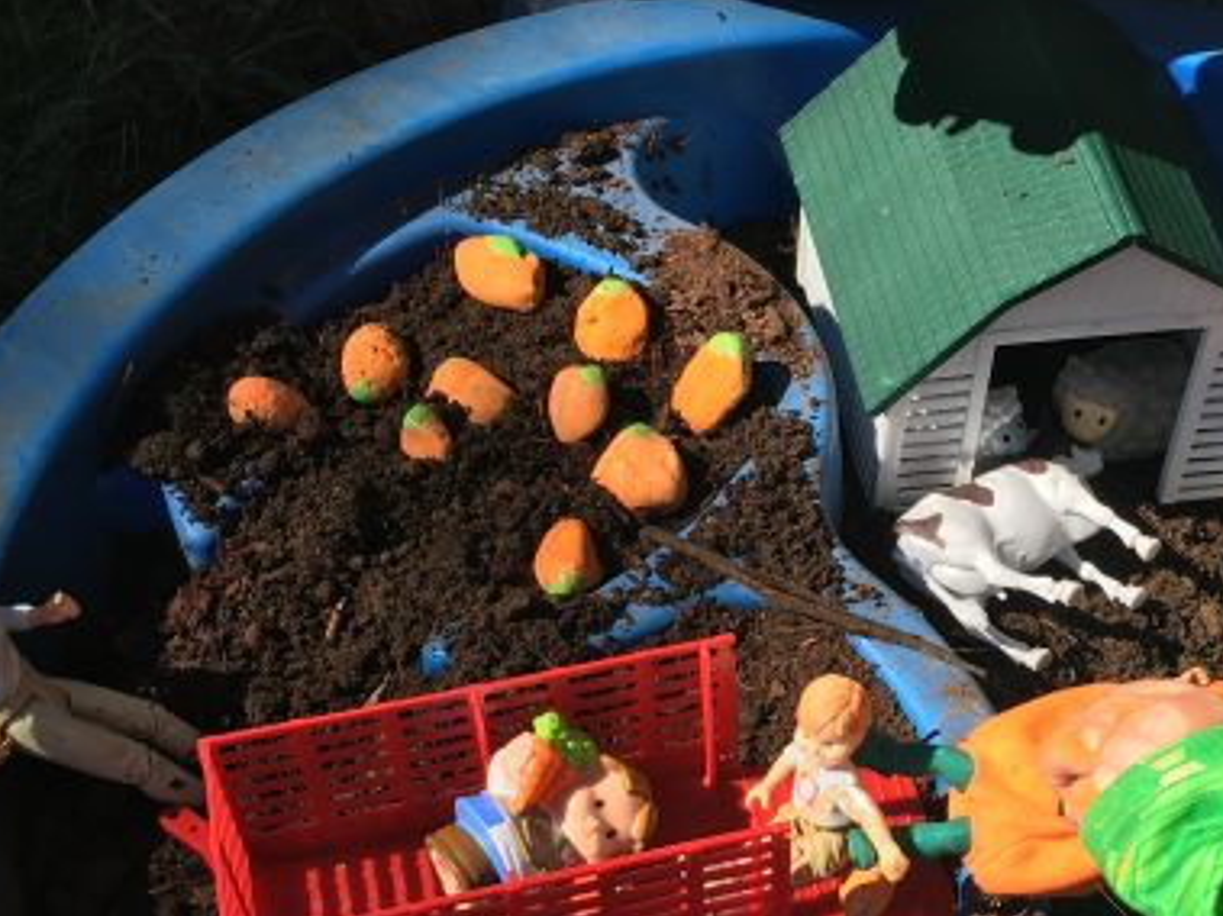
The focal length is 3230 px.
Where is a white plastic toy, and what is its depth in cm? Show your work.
Location: (1014, 543)
Endpoints: (898, 559), (1147, 533)
Size in pixels = sqrt((1147 - 898)**2 + (559 - 533)**2) = 250 px
Actual size ~ 8.3 cm
Depth = focal length * actual size / size in pixels = 3230 * 8.3 / 250 = 107.2 cm
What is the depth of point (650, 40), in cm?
112.5
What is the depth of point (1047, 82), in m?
1.050
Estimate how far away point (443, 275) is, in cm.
111.7
